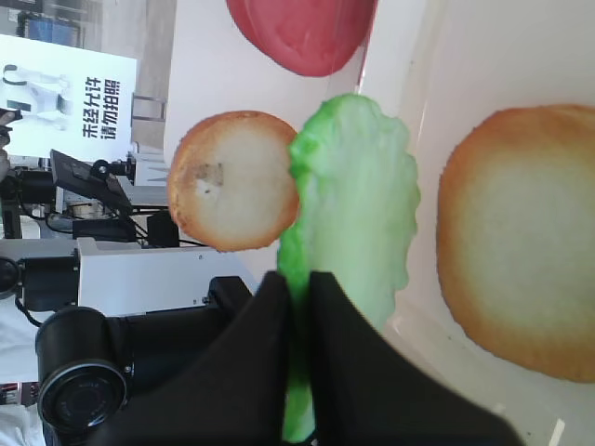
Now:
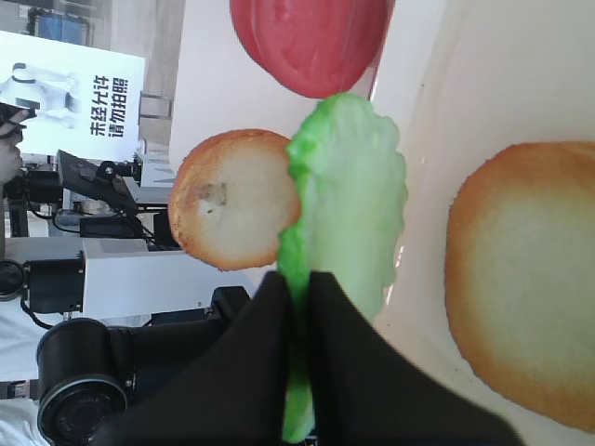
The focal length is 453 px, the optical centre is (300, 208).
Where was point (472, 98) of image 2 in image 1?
[460, 72]
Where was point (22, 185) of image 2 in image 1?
[15, 185]
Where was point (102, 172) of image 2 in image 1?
[96, 171]
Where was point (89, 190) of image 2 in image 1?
[83, 188]
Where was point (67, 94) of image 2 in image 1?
[59, 96]
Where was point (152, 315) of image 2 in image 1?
[148, 312]
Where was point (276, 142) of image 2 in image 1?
[271, 123]
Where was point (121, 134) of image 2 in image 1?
[113, 136]
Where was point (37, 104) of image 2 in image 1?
[29, 106]
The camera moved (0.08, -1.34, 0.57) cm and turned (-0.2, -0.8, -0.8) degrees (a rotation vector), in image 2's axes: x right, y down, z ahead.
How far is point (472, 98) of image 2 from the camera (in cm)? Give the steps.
Same point in image 1: (460, 72)
Lens distortion: small
Corrected for the turn = (460, 72) rotated by (0.2, 0.8, 0.8) degrees = (469, 72)
Parallax in y = 72 − 98 = -26 px
Pixels from centre = 72 − 208 = -136 px
Depth = (focal length × move down − pixels from centre × move ahead) / parallax = (453 × (-1.34) − (-136) × 0.57) / (-26) = (-607.02 − (-77.52)) / (-26) = -529.5 / (-26) = 20.4 cm
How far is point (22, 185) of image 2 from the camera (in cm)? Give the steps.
Same point in image 1: (15, 185)
Lens distortion: small
Corrected for the turn = (15, 185) rotated by (0.2, 0.8, 0.8) degrees = (24, 180)
Parallax in y = 180 − 185 = -5 px, too small to triangulate
Depth by eye ≈ 130.4 cm
